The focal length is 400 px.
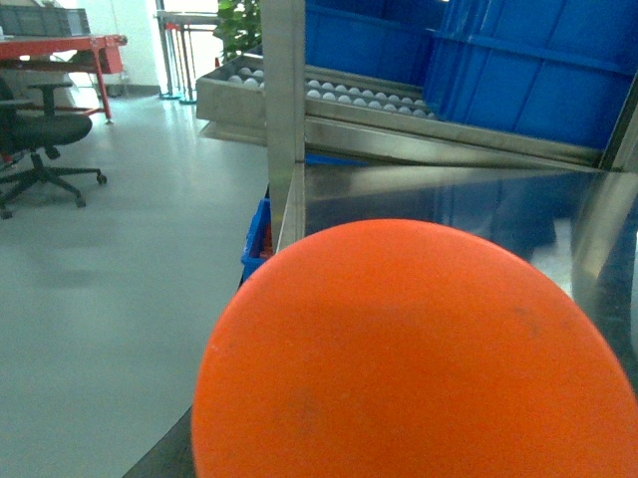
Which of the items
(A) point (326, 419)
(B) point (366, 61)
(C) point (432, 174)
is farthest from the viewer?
(B) point (366, 61)

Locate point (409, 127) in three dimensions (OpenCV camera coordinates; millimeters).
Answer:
(151, -223, 752)

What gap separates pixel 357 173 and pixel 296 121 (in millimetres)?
138

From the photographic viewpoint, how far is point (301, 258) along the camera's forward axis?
74 mm

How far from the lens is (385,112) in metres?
0.75

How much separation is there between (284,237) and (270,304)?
41.0cm

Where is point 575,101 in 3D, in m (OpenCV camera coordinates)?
(0.476, -0.280, 0.765)

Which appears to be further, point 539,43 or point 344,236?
point 539,43

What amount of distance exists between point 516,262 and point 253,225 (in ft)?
3.66

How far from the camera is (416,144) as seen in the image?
733 millimetres

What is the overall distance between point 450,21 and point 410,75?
0.34 meters

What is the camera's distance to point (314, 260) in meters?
0.07

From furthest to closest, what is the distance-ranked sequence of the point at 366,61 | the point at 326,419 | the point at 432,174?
the point at 366,61, the point at 432,174, the point at 326,419

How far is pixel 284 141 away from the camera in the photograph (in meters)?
0.70

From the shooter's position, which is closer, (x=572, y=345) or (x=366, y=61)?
(x=572, y=345)

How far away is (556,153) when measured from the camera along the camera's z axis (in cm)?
77.5

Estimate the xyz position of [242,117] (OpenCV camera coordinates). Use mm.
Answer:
(-155, -234, 724)

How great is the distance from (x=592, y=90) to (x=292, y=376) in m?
0.91

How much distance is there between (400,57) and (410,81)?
77mm

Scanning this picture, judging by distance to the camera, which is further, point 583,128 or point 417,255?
point 583,128

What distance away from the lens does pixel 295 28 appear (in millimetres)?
609

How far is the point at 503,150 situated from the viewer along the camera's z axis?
77.2cm

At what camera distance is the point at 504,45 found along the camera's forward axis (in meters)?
0.71
